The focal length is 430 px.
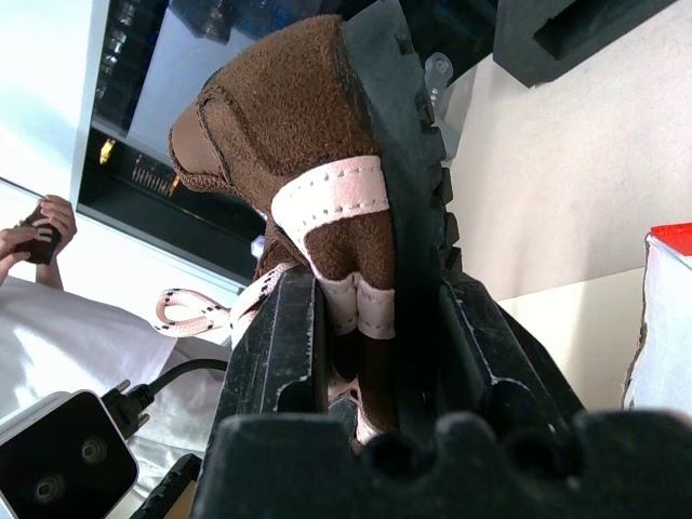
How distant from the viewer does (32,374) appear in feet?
2.243

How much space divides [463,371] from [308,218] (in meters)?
0.037

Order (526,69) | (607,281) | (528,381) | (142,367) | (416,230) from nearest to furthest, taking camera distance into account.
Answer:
(528,381)
(416,230)
(607,281)
(526,69)
(142,367)

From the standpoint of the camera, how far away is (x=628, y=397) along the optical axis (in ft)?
0.635

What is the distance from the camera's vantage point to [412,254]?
83 millimetres

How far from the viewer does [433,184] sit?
3.38 inches

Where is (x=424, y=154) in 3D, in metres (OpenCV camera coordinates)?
(0.017, -0.021, 0.085)

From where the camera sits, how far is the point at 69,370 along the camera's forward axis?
695 millimetres

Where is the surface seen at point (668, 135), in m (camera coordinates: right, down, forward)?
(0.237, -0.089, 0.304)

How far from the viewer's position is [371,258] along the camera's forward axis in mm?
76

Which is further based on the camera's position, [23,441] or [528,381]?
[23,441]

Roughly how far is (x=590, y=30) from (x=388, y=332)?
44.0 cm

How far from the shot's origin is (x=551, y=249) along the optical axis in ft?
1.143

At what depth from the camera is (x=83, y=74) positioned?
3.401 feet

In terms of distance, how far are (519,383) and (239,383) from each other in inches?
1.62

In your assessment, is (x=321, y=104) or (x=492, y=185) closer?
(x=321, y=104)

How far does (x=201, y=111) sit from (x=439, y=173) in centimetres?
4.9
